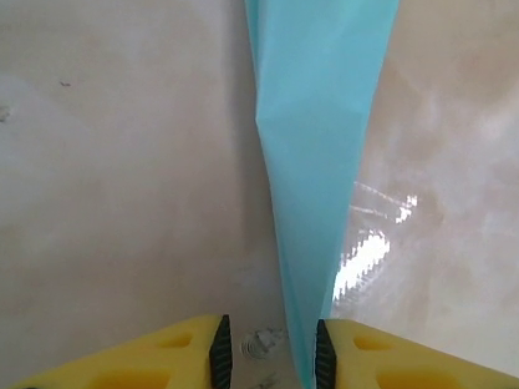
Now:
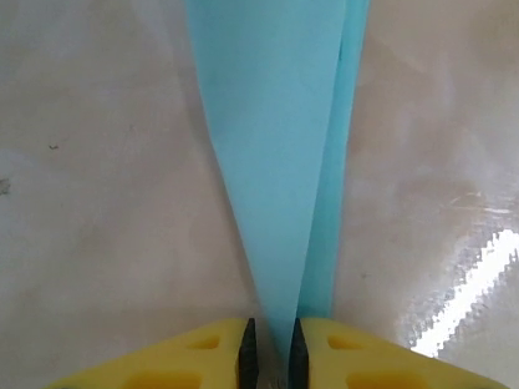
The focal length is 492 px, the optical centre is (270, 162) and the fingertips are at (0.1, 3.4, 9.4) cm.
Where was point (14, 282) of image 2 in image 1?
out of view
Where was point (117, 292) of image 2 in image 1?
[107, 244]
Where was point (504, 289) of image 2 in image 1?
[443, 287]
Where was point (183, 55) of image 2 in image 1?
[214, 23]
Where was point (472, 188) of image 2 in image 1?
[436, 198]
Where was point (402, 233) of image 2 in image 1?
[376, 227]
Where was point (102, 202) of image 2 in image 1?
[107, 151]
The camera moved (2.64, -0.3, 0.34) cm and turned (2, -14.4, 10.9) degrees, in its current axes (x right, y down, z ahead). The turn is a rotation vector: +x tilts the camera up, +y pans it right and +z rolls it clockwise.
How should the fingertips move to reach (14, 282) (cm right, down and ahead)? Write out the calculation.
In image 1: out of view, so can't triangulate
Estimated depth: about 9.6 cm
Right of the camera = (x - centre x) * depth / focal length = (14 - 270) * 9.6 / 492 = -5.0 cm
Down from the camera = (y - centre y) * depth / focal length = (282 - 162) * 9.6 / 492 = 2.3 cm
From the fingertips = (right, down, depth) - fingertips = (-5.0, 2.3, 9.6) - (0.1, 3.4, 9.4) = (-5.1, -1.1, 0.2) cm
Would closing now pinch that exact spot? no
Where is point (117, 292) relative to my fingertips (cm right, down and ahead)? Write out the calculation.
In image 1: (107, 244)
Lens distortion: small
Corrected for the turn = (107, 244) rotated by (-2, 14.4, -10.9) degrees = (254, 274)
Disparity in x = 254 - 117 = 137 px
Pixels from centre = 254 - 270 = -16 px
Depth = (focal length * move right - pixels from centre * move ahead) / disparity = (492 * 2.64 - (-16) * 0.34) / 137 = (1298.88 - (-5.44)) / 137 = 1304.32 / 137 = 9.5 cm
Right of the camera = (x - centre x) * depth / focal length = (117 - 270) * 9.5 / 492 = -3.0 cm
Down from the camera = (y - centre y) * depth / focal length = (292 - 162) * 9.5 / 492 = 2.5 cm
From the fingertips = (right, down, depth) - fingertips = (-3.0, 2.5, 9.5) - (0.1, 3.4, 9.4) = (-3.1, -0.9, 0.1) cm
Would closing now pinch that exact spot? maybe
